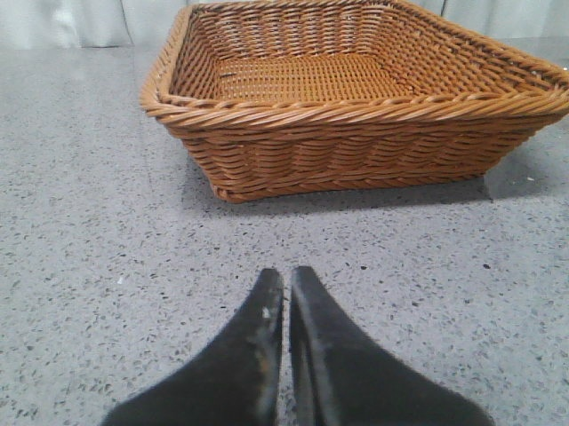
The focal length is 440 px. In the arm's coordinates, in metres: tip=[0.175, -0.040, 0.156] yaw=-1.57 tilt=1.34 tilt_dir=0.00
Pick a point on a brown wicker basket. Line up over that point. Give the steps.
Brown wicker basket: pixel (244, 106)
Going straight down, the gripper lands: below the image
Error right in the image ≈ -0.019 m
Error up in the image ≈ 0.117 m
Image right, in the arm's axes = (cos(yaw), sin(yaw)) = (cos(-1.57), sin(-1.57)) = (0.001, -1.000)
Image up, in the arm's axes = (-sin(yaw), cos(yaw)) = (1.000, 0.001)
Move = error right × image right + error up × image up = -0.019 × (0.001, -1.000) + 0.117 × (1.000, 0.001) = (0.117, 0.019) m
Goal = tip + move = (0.175, -0.040) + (0.117, 0.019) = (0.292, -0.021) m
Length of the move = √(0.117² + 0.019²) = 0.119 m
Lined up before the move (within 0.02 m)? 0.119 ≥ 0.02, so no
